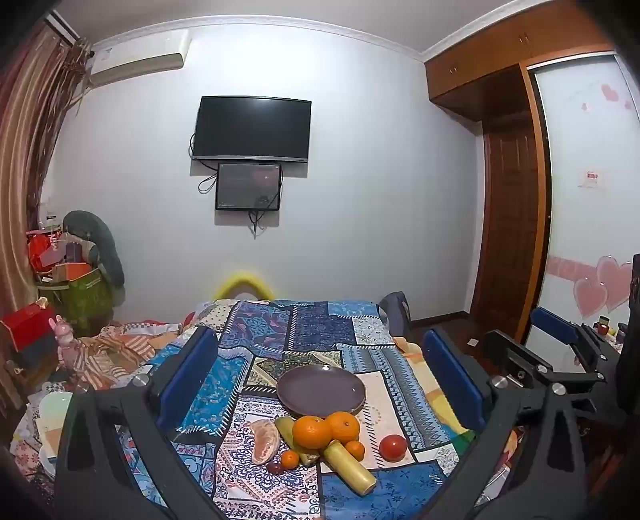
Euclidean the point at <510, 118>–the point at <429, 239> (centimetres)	145
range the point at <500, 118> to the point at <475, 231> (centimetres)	118
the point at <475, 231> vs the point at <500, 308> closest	point at <500, 308>
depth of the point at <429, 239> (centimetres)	191
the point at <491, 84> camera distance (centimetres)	111
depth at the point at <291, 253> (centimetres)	161
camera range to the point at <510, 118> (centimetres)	145
